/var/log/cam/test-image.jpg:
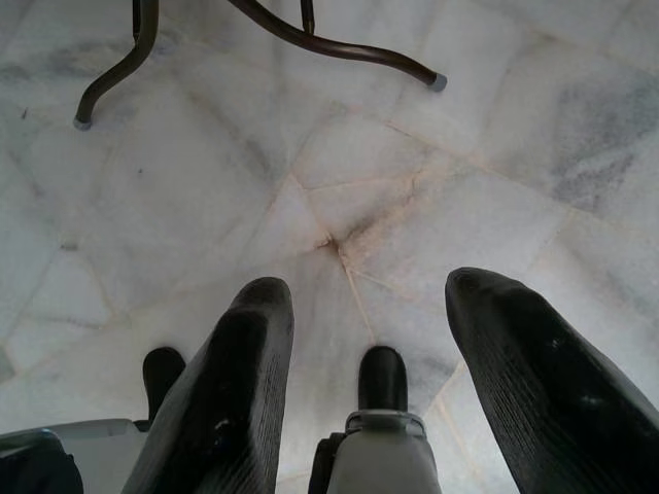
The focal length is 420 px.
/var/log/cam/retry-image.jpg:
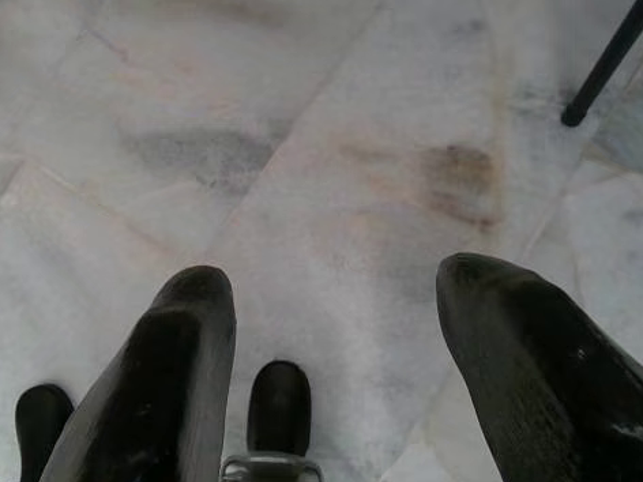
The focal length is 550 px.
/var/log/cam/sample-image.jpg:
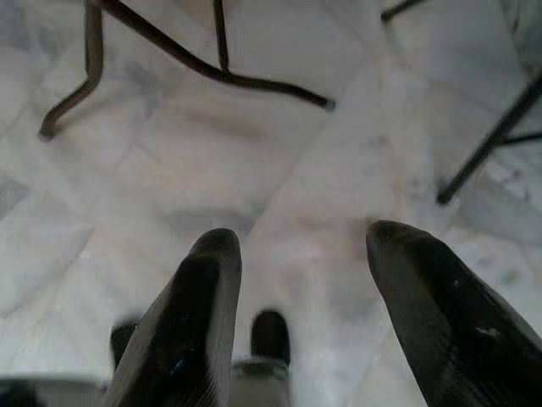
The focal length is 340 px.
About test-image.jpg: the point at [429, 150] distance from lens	69.4 cm
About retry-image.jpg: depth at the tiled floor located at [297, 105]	71.3 cm
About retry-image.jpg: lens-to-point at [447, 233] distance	69.1 cm
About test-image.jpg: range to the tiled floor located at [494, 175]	67.8 cm
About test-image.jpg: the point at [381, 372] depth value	61.9 cm
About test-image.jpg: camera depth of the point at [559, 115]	68.4 cm
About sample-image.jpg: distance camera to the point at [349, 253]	67.1 cm
